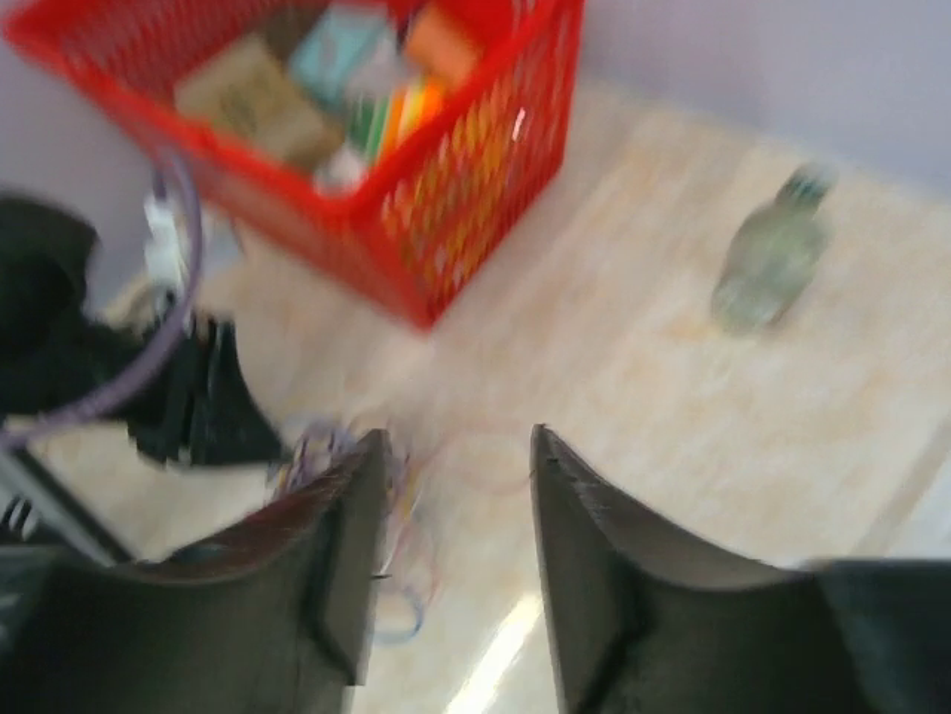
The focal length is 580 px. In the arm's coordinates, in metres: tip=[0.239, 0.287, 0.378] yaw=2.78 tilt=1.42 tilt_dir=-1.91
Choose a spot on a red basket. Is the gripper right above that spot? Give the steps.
Red basket: at (440, 201)
Where the gripper would land: (543, 622)
Error right in the image ≈ -0.050 m
Error up in the image ≈ 0.274 m
Image right, in the arm's axes = (cos(yaw), sin(yaw)) = (cos(2.78), sin(2.78)) = (-0.935, 0.354)
Image up, in the arm's axes = (-sin(yaw), cos(yaw)) = (-0.354, -0.935)
Move = error right × image right + error up × image up = -0.050 × (-0.935, 0.354) + 0.274 × (-0.354, -0.935) = (-0.050, -0.274) m
Goal = tip + move = (0.239, 0.287) + (-0.050, -0.274) = (0.189, 0.013) m
Distance to move = √((-0.050)² + (-0.274)²) = 0.279 m
Lined up (within 0.02 m)? 0.279 ≥ 0.02, so no
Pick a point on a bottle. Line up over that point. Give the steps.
Bottle: at (777, 246)
Where the gripper would land: (543, 622)
Error right in the image ≈ 0.197 m
Error up in the image ≈ 0.235 m
Image right, in the arm's axes = (cos(yaw), sin(yaw)) = (cos(2.78), sin(2.78)) = (-0.935, 0.354)
Image up, in the arm's axes = (-sin(yaw), cos(yaw)) = (-0.354, -0.935)
Move = error right × image right + error up × image up = 0.197 × (-0.935, 0.354) + 0.235 × (-0.354, -0.935) = (-0.267, -0.150) m
Goal = tip + move = (0.239, 0.287) + (-0.267, -0.150) = (-0.028, 0.137) m
Distance to move = √((-0.267)² + (-0.150)²) = 0.306 m
Already lined up (within 0.02 m)? 0.306 ≥ 0.02, so no
